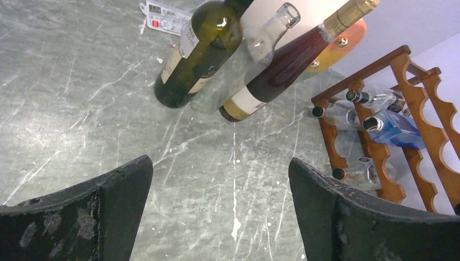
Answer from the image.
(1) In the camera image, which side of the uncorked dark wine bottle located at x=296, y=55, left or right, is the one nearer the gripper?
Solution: left
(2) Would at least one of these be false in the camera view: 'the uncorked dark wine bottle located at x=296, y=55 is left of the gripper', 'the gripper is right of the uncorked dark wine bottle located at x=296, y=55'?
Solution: yes
